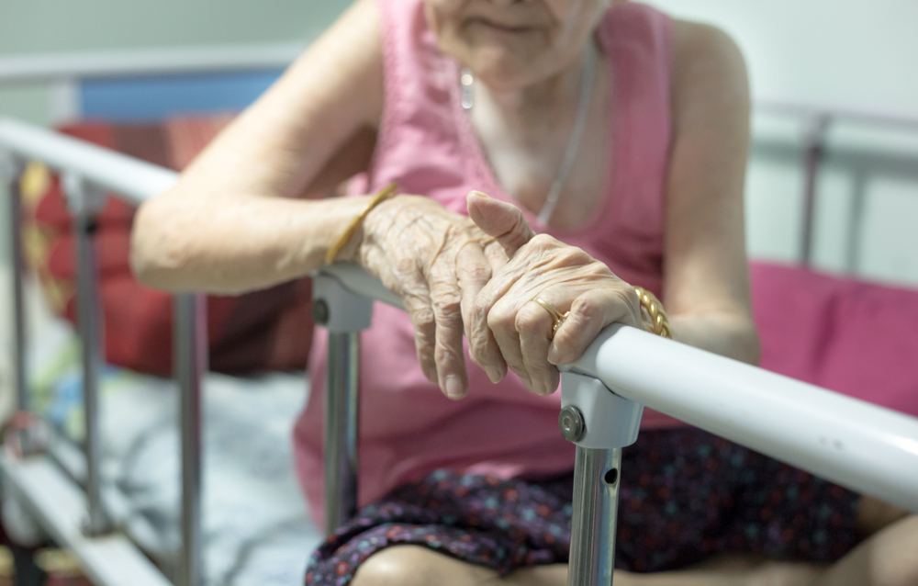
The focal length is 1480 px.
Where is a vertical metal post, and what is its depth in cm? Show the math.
Location: (88, 336)
Edge pixels: (80, 176), (96, 535)
Size in pixels = √((96 - 80)² + (535 - 176)²) = 359 px
True size ≈ 34.4 cm
Depth = focal length · true size / size in pixels = 1480 · 34.4 / 359 = 141.8 cm
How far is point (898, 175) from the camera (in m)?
1.877
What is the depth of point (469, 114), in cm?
122.3
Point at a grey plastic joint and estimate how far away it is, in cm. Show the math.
Location: (597, 413)
Edge pixels: (561, 391), (636, 439)
Size in pixels = √((636 - 561)² + (439 - 391)²) = 89 px
True size ≈ 5.3 cm
Depth = focal length · true size / size in pixels = 1480 · 5.3 / 89 = 88.1 cm
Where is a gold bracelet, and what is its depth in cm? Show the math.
Location: (358, 222)
Edge pixels: (325, 263), (393, 183)
Size in pixels = √((393 - 325)² + (263 - 183)²) = 105 px
True size ≈ 7.6 cm
Depth = focal length · true size / size in pixels = 1480 · 7.6 / 105 = 107.1 cm
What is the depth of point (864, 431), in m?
0.766
